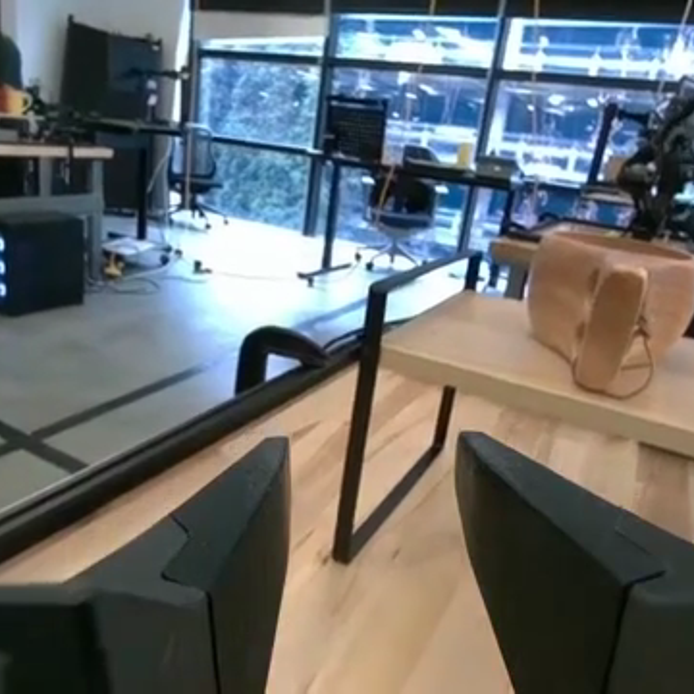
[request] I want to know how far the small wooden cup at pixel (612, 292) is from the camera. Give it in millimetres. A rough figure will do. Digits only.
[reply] 293
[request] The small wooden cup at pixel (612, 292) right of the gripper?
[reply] Yes.
